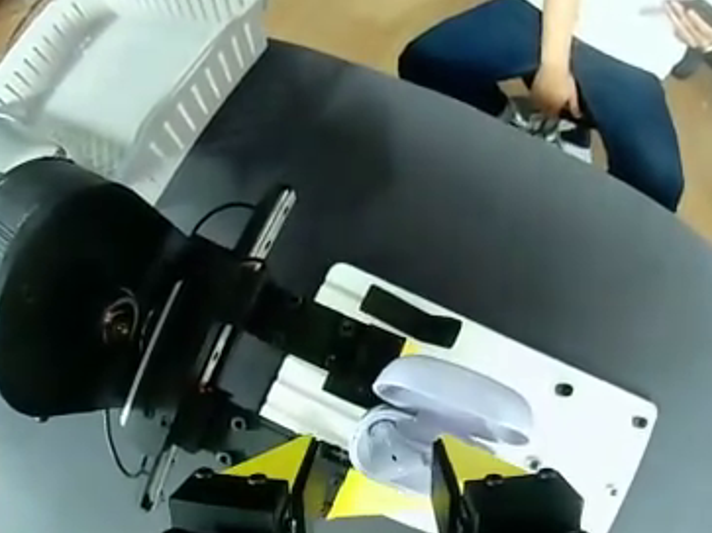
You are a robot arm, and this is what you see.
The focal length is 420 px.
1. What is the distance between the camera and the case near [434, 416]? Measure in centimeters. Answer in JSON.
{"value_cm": 11.5}
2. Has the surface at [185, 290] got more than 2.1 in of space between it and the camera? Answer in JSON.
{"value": true}
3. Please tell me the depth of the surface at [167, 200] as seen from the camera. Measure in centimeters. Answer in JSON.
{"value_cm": 34.7}
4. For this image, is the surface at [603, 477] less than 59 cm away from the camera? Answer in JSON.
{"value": true}
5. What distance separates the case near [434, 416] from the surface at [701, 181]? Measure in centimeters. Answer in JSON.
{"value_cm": 159.9}
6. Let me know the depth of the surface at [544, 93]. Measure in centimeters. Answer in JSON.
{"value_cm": 75.8}
